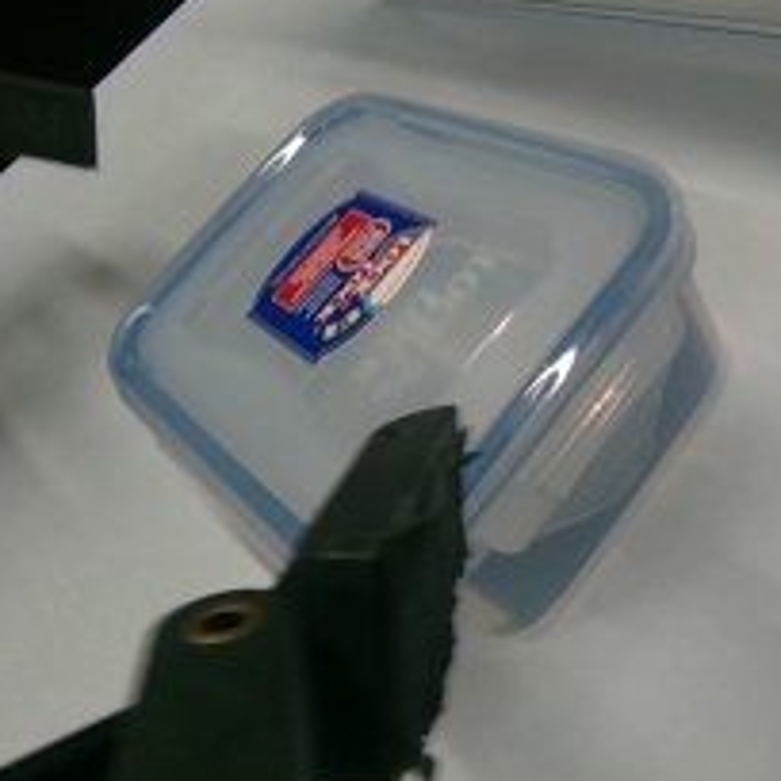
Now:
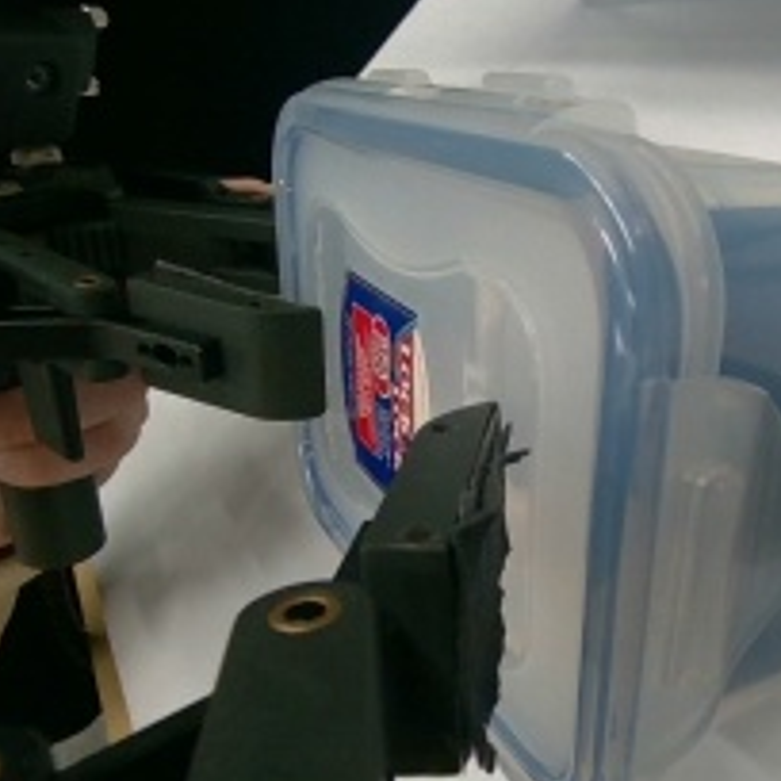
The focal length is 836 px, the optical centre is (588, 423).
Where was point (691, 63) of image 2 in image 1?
[470, 76]
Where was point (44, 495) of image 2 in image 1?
out of view
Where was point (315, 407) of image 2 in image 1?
moved
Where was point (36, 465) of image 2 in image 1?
out of view
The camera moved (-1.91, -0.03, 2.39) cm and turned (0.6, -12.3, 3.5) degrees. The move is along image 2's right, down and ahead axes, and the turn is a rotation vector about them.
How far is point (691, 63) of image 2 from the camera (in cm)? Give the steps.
Same point in image 1: (470, 76)
Lens distortion: small
With the camera's turn undone = (470, 76) rotated by (-0.6, 12.3, -3.5) degrees = (630, 92)
Disparity in x = 630 − 691 = -61 px
Pixels from centre = 630 − 588 = 42 px
Depth = (focal length × move right − pixels from centre × move ahead) ÷ disparity = (836 × (-1.91) − 42 × 2.39) ÷ (-61) = (-1596.76 − 100.38) ÷ (-61) = -1697.14 ÷ (-61) = 27.8 cm
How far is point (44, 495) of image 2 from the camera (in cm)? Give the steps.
Same point in image 1: out of view, so can't triangulate
Depth by eye ≈ 23.2 cm
